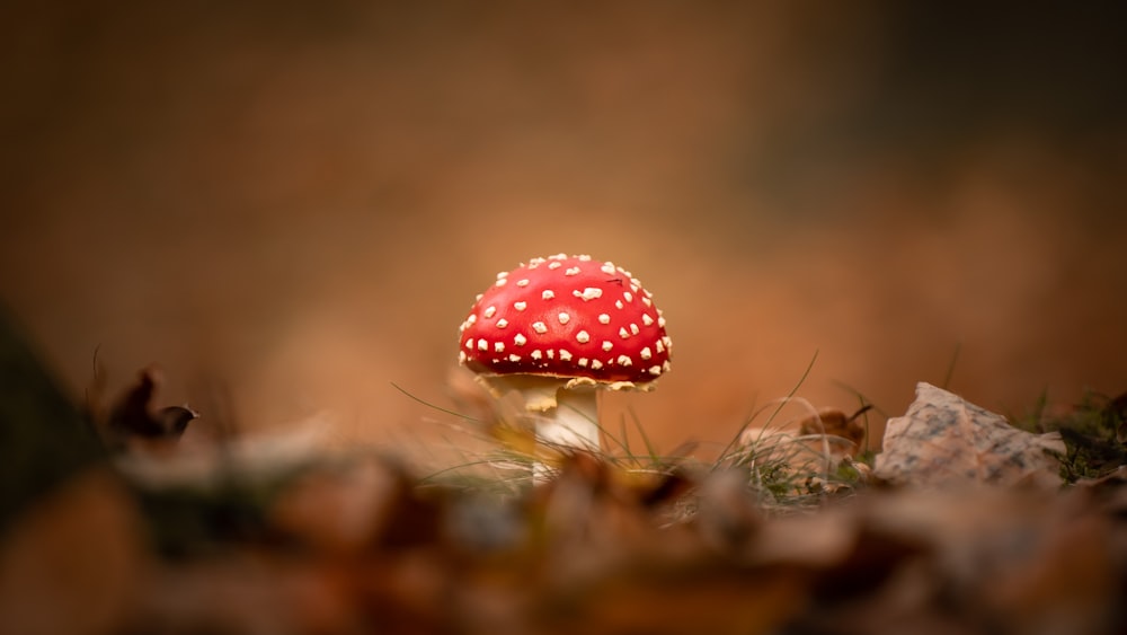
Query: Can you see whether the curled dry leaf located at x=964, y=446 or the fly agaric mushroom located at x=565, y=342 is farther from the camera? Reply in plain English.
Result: Between the curled dry leaf located at x=964, y=446 and the fly agaric mushroom located at x=565, y=342, the object deeper in the scene is the fly agaric mushroom.
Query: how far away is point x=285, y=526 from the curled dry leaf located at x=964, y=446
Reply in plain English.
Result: A straight line from the curled dry leaf located at x=964, y=446 to point x=285, y=526 would be 19.2 cm long.
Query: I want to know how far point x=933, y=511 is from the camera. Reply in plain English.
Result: The estimated depth of point x=933, y=511 from the camera is 23.9 cm.
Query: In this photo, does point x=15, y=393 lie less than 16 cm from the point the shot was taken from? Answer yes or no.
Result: No.
